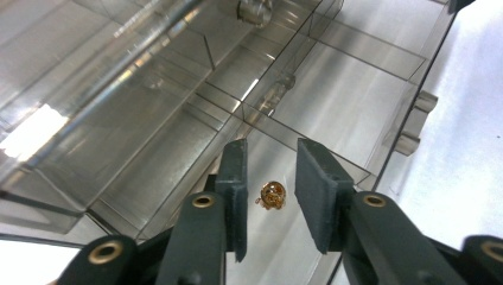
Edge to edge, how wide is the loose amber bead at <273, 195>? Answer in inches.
0.4 in

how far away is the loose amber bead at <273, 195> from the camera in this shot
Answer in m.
0.105 m

